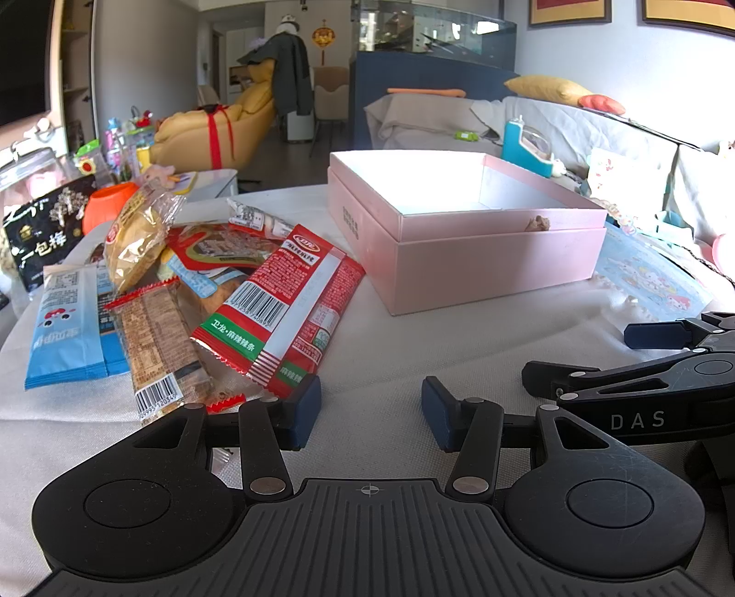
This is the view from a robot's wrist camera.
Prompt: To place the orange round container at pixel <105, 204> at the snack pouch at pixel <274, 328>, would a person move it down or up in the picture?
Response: down

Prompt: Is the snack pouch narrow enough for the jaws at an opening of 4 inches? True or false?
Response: true

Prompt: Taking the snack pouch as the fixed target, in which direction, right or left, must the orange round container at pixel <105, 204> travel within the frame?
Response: right

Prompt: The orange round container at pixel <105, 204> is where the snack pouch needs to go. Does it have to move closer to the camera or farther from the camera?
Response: farther

